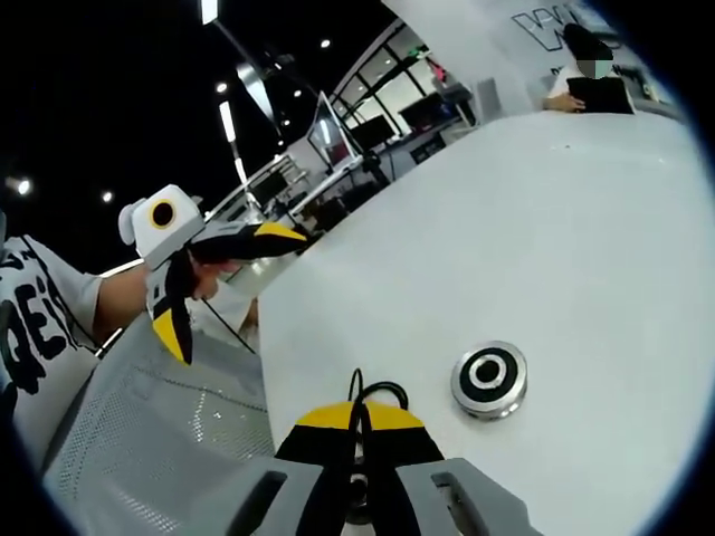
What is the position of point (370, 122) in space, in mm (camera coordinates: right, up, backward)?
(113, 1766, -2131)

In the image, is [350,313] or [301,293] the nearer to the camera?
[350,313]

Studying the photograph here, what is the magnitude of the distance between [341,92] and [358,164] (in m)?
4.036

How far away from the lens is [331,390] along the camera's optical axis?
183mm

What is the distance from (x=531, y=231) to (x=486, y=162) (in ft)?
0.948

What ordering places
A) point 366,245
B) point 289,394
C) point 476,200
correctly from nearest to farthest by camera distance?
1. point 289,394
2. point 476,200
3. point 366,245

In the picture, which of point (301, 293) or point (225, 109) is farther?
point (225, 109)

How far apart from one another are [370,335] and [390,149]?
2.129 meters

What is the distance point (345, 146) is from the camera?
23.50 inches

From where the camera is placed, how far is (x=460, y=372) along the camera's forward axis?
0.112m

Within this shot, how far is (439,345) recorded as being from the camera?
157mm

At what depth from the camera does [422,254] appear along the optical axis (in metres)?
0.262

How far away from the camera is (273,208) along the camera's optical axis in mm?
3425

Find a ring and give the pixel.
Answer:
(380, 391)

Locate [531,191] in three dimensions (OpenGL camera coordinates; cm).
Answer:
(21.4, 11.6, -22.0)

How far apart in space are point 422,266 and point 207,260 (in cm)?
23.0

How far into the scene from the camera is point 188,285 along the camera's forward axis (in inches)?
8.10

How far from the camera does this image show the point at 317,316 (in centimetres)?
29.2
